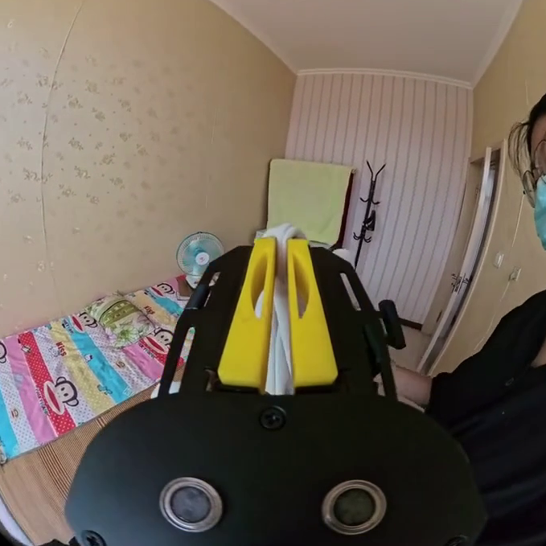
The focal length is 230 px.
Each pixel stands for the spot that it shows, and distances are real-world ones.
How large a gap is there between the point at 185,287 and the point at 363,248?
1.81 meters

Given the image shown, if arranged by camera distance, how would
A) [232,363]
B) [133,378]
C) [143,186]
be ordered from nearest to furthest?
1. [232,363]
2. [133,378]
3. [143,186]

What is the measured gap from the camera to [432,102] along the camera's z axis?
1518 mm

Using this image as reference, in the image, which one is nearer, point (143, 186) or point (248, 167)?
point (143, 186)

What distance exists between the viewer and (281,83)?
1.86 meters

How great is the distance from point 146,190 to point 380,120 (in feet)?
7.43

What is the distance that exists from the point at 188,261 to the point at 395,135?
88.89 inches

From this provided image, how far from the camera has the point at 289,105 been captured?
7.052 ft

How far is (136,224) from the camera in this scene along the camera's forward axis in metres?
1.23

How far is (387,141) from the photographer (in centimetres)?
187.0

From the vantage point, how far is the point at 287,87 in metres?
1.97

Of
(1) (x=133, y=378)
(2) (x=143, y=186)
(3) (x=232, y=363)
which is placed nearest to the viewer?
(3) (x=232, y=363)

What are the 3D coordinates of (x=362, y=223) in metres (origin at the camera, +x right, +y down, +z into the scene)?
(0.927, -0.493, 2.198)

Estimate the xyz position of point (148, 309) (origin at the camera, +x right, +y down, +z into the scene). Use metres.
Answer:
(-0.753, 0.235, 1.264)

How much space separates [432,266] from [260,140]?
2.23 metres

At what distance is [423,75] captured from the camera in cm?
141.6

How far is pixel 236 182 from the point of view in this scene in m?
1.89

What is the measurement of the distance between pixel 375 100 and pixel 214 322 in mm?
2701

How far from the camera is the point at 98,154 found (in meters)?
0.85

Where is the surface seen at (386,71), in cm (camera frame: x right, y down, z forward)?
(119.5, -208.6, 157.3)

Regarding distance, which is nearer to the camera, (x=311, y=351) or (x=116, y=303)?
(x=311, y=351)

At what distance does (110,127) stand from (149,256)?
0.84m

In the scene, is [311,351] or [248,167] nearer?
[311,351]
